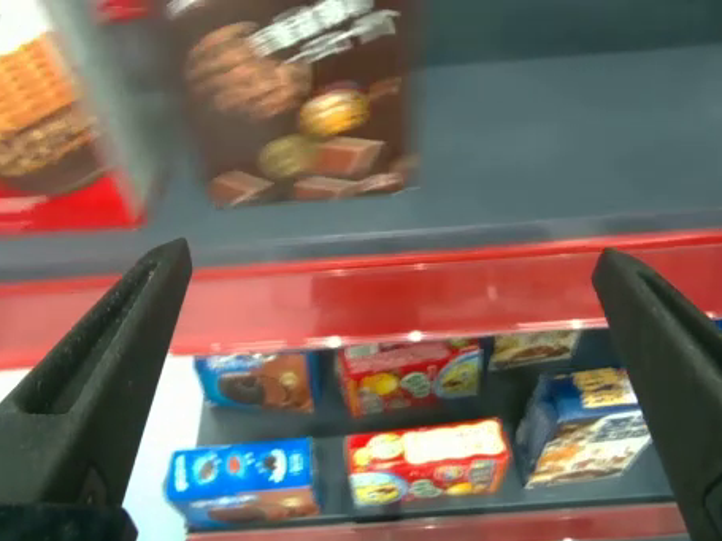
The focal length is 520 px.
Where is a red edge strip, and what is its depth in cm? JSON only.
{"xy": [645, 521], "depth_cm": 48.5}
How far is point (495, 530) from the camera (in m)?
0.487
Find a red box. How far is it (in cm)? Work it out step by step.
Location: (440, 460)
Edge pixels: (349, 472), (508, 453)
Size in pixels = sqrt((508 - 349)^2 + (472 - 453)^2) = 160 px
Physical size ≈ 13.7 cm
Depth = focal length * physical size / size in pixels = 520 * 13.7 / 160 = 44.5 cm
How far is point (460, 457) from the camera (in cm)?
44.3
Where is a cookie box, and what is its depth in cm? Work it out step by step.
Location: (240, 484)
Edge pixels: (167, 492), (313, 478)
Size in pixels = sqrt((313 - 167)^2 + (492 - 478)^2) = 147 px
Physical size ≈ 12.4 cm
Depth = focal length * physical size / size in pixels = 520 * 12.4 / 147 = 43.9 cm
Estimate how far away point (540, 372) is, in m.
0.568
